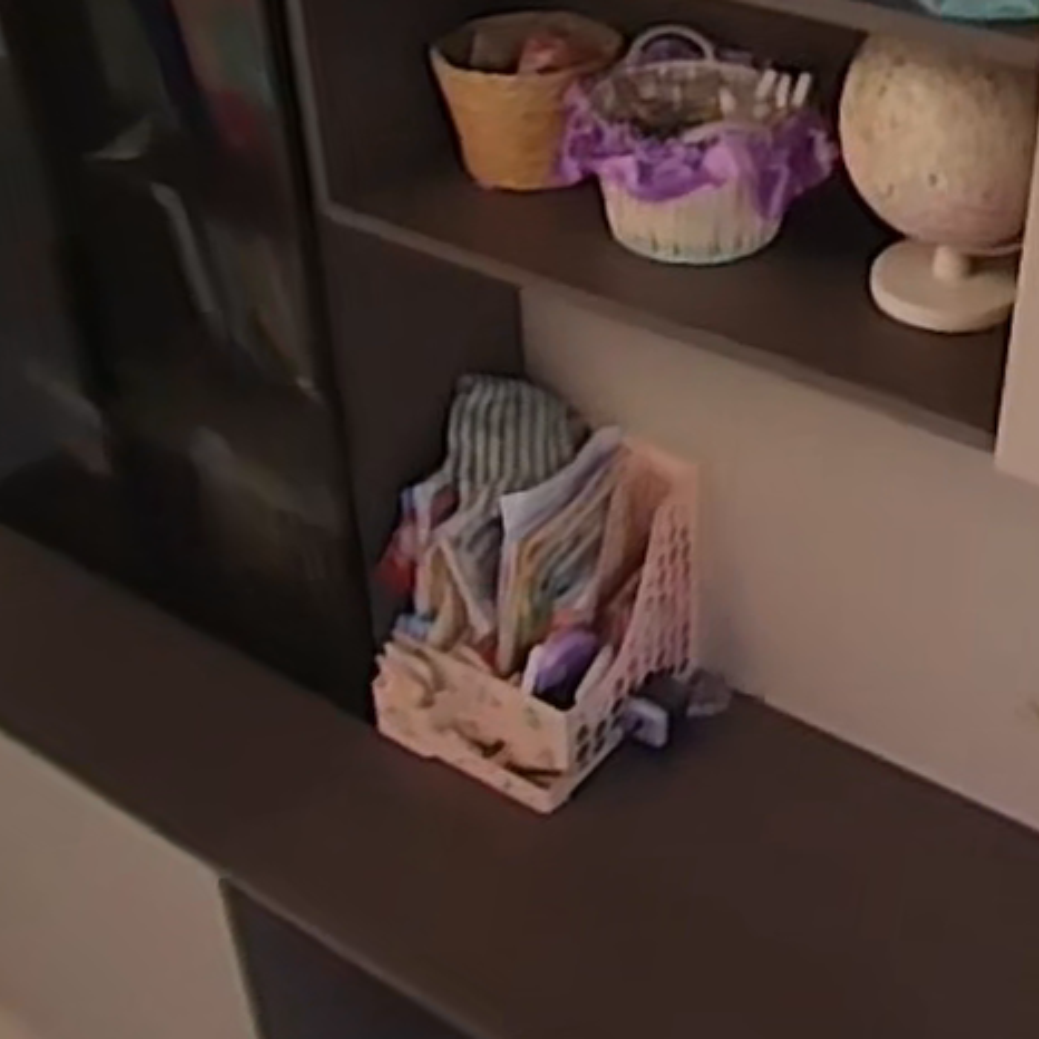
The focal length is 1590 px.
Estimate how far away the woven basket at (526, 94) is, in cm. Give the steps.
Edge pixels: (428, 54), (619, 54)
Real size ≈ 17.9 cm
Size in the image = 619 - 428 = 191 px
Distance = focal length · real size / size in the image = 1590 · 17.9 / 191 = 149.0 cm
